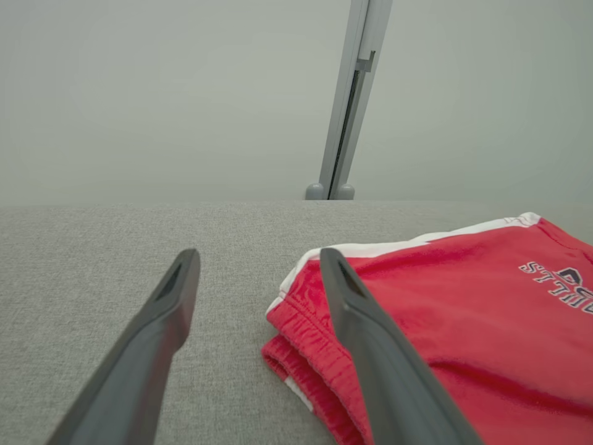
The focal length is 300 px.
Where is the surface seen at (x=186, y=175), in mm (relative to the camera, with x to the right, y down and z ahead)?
(-233, -101, 630)

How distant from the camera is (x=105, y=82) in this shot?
508mm

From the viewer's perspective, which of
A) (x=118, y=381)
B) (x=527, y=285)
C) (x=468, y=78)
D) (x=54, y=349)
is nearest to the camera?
(x=118, y=381)

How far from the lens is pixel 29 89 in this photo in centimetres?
48.4

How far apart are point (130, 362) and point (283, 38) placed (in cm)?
59.2

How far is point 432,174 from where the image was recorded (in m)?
0.747

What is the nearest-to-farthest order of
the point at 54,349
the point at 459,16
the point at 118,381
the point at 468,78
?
the point at 118,381 → the point at 54,349 → the point at 459,16 → the point at 468,78

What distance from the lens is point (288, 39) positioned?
53.9 cm

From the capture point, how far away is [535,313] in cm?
21.4

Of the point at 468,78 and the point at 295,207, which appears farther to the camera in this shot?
the point at 468,78

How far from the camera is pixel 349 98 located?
630mm

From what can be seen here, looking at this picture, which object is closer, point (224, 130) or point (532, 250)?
point (532, 250)

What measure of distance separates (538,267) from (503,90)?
1.816 ft

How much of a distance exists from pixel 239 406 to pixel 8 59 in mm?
661

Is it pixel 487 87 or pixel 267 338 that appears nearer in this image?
pixel 267 338

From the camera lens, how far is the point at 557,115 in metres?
0.715

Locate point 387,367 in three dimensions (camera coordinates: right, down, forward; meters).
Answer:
(0.020, 0.031, 0.066)

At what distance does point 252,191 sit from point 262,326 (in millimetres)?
521

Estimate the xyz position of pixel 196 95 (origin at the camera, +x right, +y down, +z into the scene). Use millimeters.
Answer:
(-185, -236, 554)

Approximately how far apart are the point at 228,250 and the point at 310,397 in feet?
0.460

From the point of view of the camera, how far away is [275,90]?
22.80 inches

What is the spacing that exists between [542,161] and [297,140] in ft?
2.006

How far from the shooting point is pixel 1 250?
22.4cm
